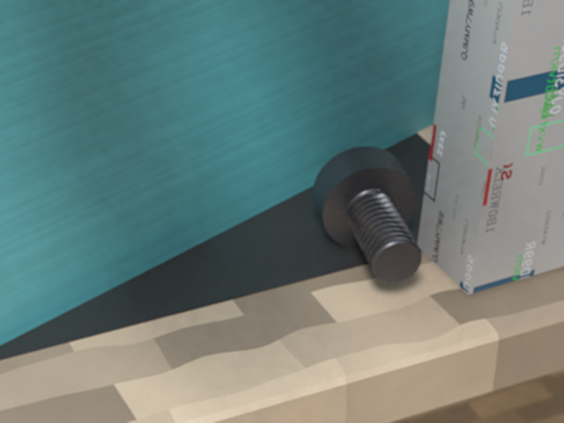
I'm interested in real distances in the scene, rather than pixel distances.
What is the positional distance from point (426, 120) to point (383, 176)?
10.5 centimetres

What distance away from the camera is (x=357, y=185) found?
576mm

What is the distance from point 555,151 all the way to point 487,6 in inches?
2.64

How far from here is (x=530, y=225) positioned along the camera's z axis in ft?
1.86

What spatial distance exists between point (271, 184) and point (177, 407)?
0.13m

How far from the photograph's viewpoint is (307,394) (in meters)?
0.52

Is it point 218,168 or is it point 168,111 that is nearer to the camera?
point 168,111

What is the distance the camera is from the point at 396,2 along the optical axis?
0.62m

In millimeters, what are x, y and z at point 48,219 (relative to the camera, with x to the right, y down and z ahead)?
(-82, 3, 519)

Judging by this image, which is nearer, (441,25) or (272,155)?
(272,155)

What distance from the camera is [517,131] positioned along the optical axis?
537mm

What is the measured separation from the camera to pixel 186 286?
565mm

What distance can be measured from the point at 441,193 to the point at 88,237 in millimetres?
136

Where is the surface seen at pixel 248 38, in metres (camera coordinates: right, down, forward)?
(-0.012, -0.065, 0.557)

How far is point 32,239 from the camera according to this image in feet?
1.70

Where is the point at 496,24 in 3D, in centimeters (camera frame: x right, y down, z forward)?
(7.4, -6.5, 51.5)

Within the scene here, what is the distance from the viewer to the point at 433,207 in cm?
57.9

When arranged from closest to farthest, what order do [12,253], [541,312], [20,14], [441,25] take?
1. [20,14]
2. [12,253]
3. [541,312]
4. [441,25]

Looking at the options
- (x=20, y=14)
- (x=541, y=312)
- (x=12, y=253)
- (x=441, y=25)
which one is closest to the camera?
(x=20, y=14)

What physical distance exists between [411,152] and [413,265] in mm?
112

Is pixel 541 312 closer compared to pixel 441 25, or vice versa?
pixel 541 312

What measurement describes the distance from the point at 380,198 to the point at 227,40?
0.09m

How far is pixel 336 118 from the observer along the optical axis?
24.47 inches
